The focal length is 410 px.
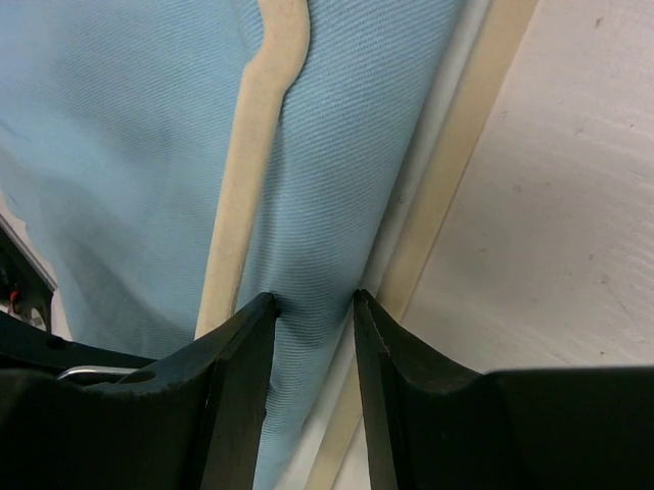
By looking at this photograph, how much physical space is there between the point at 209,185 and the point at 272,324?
0.076 metres

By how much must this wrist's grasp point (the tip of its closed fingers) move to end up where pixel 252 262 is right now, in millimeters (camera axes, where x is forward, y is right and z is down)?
(0, -23, -14)

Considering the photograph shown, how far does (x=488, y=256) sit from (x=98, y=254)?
0.725 feet

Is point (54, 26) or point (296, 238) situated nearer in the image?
point (296, 238)

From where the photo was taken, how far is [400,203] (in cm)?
13.9

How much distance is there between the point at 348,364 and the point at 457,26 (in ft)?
0.424

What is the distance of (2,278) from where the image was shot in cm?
42.2

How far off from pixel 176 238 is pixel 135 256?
39 mm

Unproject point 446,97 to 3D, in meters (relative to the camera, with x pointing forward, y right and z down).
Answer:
(0.121, 0.035, -0.045)

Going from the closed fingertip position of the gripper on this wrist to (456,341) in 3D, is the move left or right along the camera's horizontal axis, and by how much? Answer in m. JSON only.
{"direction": "right", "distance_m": 0.049}

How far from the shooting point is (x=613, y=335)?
110mm

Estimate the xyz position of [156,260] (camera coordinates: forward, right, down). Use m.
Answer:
(0.212, -0.091, 0.007)

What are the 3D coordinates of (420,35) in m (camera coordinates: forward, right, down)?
(0.107, 0.024, -0.057)

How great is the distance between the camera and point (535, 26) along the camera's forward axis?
0.346 ft

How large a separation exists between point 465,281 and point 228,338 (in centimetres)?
7.8

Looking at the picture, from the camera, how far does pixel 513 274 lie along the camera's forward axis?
0.123m

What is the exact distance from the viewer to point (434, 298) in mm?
141

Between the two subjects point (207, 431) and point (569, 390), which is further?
point (207, 431)

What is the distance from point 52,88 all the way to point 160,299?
127 mm

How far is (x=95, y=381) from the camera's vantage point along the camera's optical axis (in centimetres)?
15.1

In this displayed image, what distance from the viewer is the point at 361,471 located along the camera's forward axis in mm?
181

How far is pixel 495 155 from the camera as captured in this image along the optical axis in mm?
119

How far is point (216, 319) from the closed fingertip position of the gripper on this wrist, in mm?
38

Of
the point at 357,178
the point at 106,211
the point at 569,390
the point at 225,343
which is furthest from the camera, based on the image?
the point at 106,211

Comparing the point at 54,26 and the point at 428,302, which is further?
the point at 54,26

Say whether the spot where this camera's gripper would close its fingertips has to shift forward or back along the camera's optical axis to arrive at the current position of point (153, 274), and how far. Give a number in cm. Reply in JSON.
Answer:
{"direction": "forward", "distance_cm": 6.7}

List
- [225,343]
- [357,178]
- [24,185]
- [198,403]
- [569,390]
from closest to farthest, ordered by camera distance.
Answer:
[569,390] → [198,403] → [225,343] → [357,178] → [24,185]
